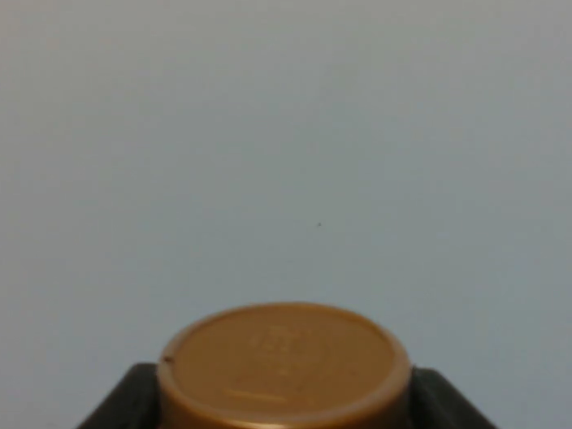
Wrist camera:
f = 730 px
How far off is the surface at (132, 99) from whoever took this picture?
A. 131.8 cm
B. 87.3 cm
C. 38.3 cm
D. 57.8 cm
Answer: C
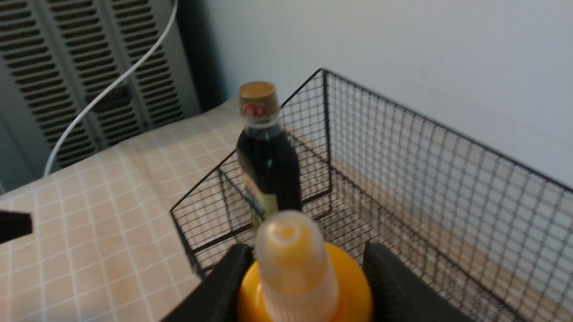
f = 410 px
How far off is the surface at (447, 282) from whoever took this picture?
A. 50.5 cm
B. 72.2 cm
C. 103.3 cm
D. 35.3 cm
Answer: A
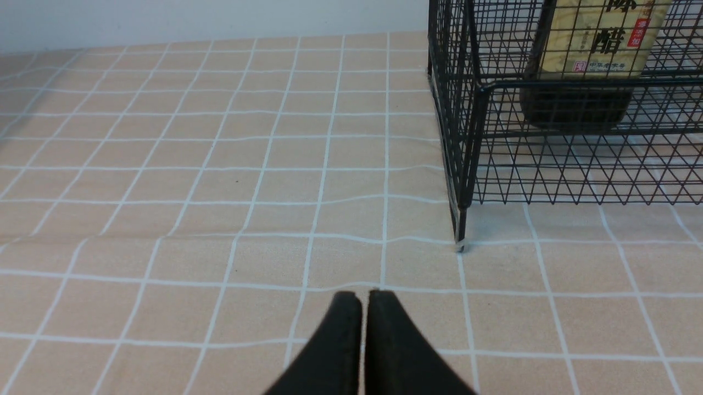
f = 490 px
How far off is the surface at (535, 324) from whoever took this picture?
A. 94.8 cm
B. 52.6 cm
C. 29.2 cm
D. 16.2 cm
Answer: C
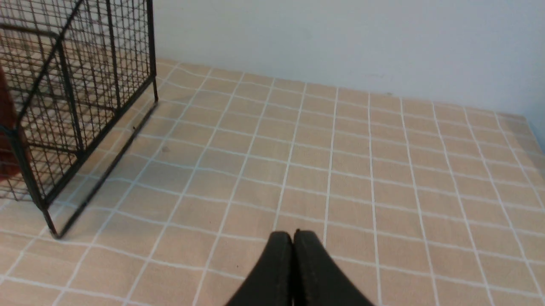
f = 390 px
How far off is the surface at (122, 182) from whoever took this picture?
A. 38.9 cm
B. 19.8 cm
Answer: A
